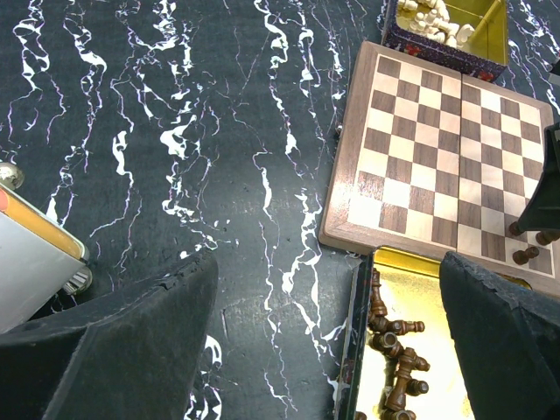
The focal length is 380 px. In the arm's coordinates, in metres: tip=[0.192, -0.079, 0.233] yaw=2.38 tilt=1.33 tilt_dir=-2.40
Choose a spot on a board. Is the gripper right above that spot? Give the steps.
Board: at (437, 170)
Spot straight below the gripper: (269, 334)
Offset right in the image ≈ 0.176 m
Offset up in the image ≈ 0.185 m
Image right, in the arm's axes = (cos(yaw), sin(yaw)) = (cos(2.38), sin(2.38)) = (-0.724, 0.690)
Image up, in the arm's axes = (-sin(yaw), cos(yaw)) = (-0.690, -0.724)
Move = offset right * image right + offset up * image up = 0.176 * (-0.724, 0.690) + 0.185 * (-0.690, -0.724) = (-0.255, -0.013) m
New position = tip + move = (0.192, -0.079) + (-0.255, -0.013) = (-0.063, -0.092) m
Length of the move = sqrt((-0.255)^2 + (-0.013)^2) = 0.255 m
Lined up (within 0.02 m)? 0.255 >= 0.02, so no
